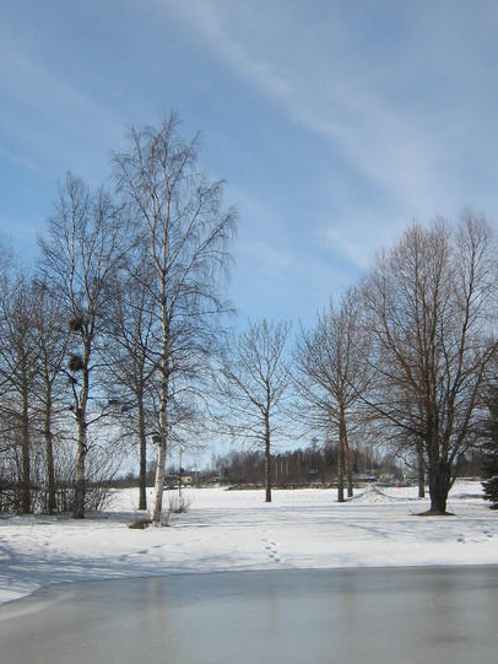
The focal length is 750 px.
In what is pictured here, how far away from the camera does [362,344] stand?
27849mm

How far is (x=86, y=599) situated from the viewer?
35.9ft

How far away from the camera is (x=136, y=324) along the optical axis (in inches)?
868

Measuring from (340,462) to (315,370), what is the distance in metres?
4.91

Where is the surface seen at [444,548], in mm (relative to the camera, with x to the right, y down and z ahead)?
(4320, 4770, 16680)

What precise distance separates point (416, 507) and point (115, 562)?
17.9 meters

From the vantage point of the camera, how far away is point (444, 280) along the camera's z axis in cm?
2504

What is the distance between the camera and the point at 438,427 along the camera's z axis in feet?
81.8

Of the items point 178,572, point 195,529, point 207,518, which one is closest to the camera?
point 178,572

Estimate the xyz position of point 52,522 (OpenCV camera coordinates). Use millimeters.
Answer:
(-5905, 5703, 22435)

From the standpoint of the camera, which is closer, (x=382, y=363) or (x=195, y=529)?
(x=195, y=529)

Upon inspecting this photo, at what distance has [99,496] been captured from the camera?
1091 inches

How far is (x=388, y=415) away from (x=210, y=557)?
10813 mm

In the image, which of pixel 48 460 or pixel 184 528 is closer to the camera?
pixel 184 528

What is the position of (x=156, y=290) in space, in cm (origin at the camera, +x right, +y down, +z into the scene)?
(-267, -120, 2173)

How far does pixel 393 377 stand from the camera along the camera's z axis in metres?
24.9

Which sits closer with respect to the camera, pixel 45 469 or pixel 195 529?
pixel 195 529

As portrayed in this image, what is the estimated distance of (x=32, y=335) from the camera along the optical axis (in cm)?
2471

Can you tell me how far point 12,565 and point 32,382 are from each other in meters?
11.8

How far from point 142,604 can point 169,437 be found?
12.3m

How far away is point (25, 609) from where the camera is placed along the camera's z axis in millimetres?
10106

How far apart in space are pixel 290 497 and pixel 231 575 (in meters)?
32.6

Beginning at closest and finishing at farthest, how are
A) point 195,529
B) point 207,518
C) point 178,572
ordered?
point 178,572 < point 195,529 < point 207,518
